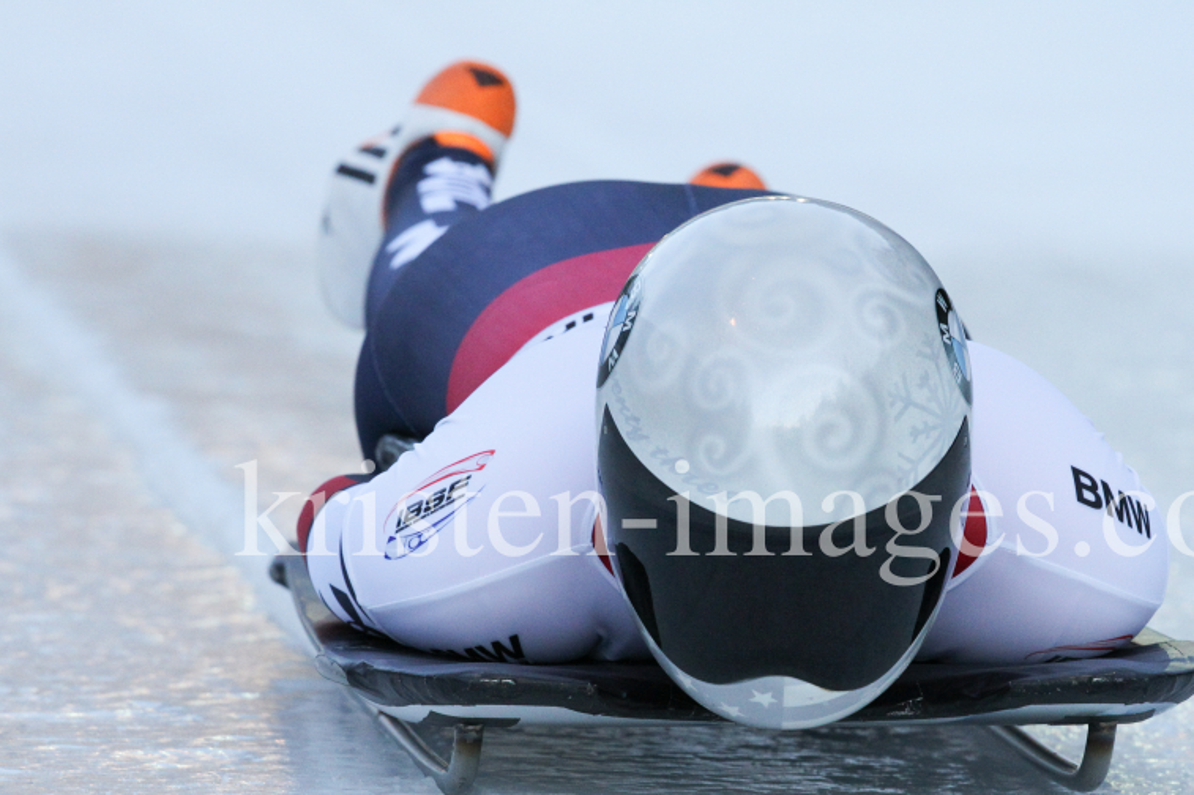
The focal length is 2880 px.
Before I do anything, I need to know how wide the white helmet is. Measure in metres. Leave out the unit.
0.20
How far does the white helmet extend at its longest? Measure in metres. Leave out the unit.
0.28
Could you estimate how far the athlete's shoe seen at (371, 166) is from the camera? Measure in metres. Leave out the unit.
2.55
